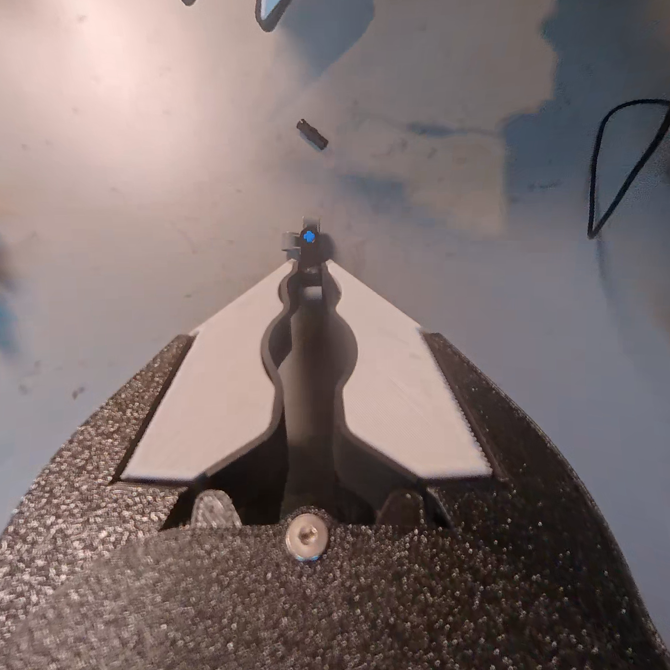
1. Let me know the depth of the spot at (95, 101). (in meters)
0.158
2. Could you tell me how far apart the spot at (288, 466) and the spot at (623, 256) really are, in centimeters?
16.7
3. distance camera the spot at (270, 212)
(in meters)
0.157
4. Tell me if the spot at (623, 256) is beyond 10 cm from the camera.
yes
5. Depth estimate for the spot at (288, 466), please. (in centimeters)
14.1
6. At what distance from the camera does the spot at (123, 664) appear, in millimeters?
43
